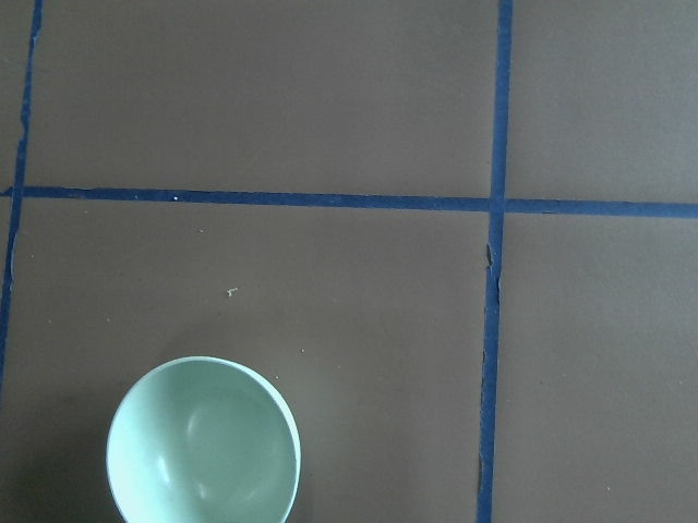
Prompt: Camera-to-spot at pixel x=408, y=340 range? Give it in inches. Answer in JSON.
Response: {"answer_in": 14.7}

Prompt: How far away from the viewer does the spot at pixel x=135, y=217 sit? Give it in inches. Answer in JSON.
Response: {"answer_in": 16.4}

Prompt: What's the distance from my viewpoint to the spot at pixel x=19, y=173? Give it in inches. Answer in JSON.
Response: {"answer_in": 17.2}

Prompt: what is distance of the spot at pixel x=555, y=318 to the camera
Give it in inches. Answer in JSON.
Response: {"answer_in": 14.1}

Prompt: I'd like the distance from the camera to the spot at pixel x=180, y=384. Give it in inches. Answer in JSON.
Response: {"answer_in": 14.3}

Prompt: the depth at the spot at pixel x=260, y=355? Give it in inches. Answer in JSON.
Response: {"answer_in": 15.4}

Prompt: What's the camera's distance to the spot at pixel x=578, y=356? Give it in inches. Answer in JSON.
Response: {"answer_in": 13.9}

